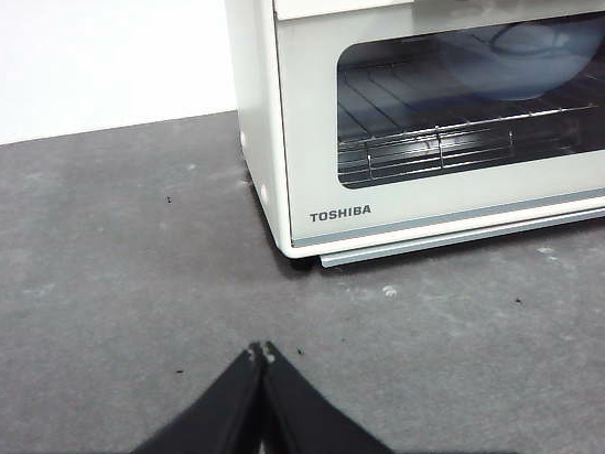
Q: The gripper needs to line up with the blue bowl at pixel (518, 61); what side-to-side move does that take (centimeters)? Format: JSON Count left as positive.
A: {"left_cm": -15.2}
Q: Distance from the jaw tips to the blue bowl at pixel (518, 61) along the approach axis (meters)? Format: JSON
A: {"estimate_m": 0.215}
